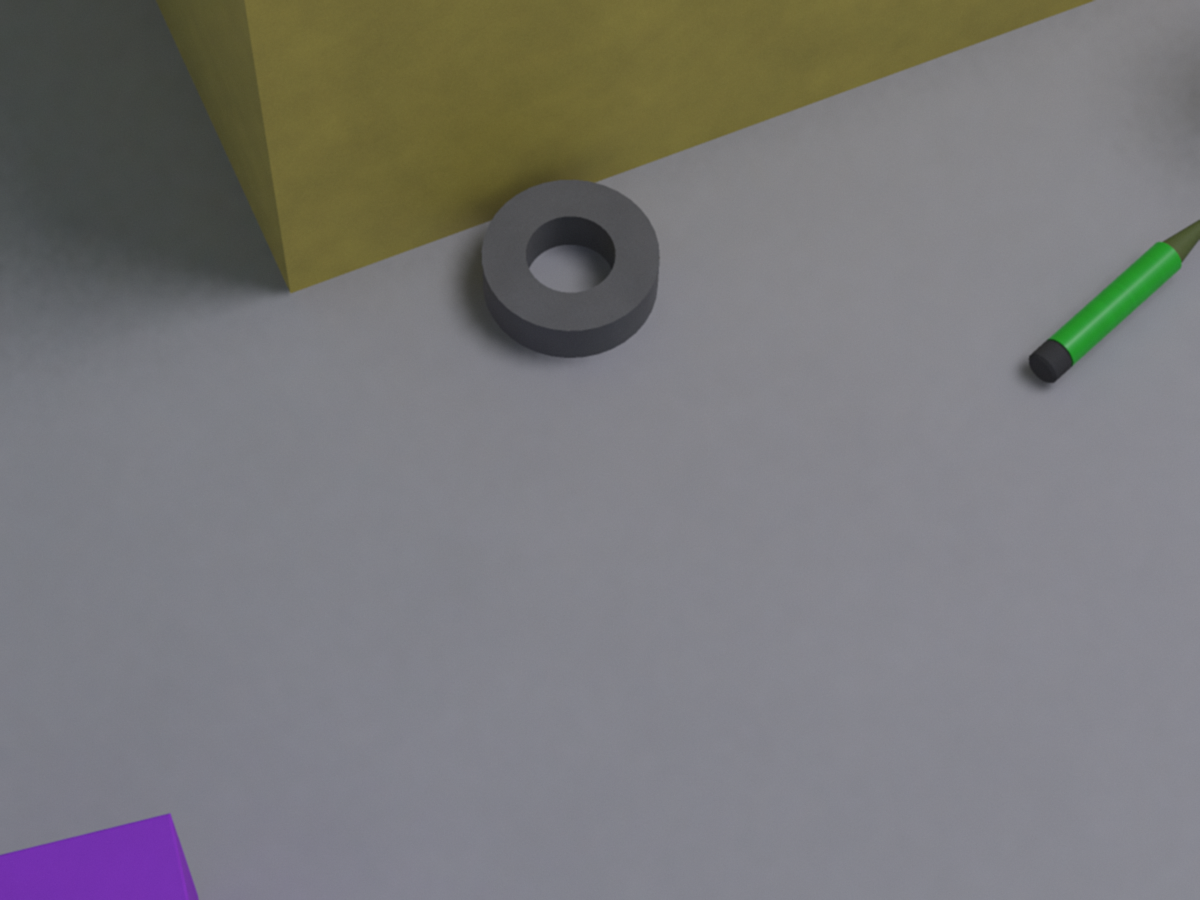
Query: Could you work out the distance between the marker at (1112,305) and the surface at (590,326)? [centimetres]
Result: 18.6
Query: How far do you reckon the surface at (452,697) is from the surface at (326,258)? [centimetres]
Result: 17.1
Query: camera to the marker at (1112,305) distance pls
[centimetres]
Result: 99.2
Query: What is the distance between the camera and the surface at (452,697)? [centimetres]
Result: 93.1
